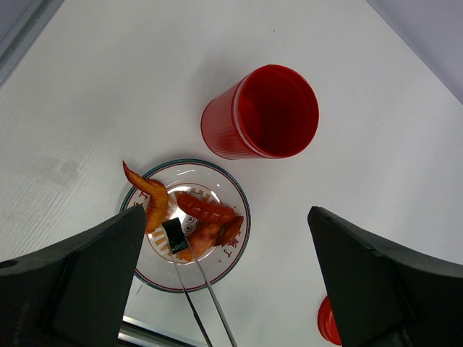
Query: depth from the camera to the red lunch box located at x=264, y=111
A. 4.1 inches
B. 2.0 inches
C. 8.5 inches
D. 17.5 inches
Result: D.
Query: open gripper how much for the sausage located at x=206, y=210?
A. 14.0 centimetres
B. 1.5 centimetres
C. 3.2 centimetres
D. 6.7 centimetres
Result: C.
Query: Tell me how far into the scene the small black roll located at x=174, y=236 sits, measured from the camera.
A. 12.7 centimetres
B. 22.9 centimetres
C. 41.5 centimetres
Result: C.
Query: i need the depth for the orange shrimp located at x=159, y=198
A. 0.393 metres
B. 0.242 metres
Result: A.
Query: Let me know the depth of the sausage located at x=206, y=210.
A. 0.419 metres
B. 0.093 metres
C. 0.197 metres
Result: A.
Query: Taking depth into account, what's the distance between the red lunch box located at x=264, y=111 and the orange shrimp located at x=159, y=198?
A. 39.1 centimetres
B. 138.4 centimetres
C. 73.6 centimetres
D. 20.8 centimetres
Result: D.
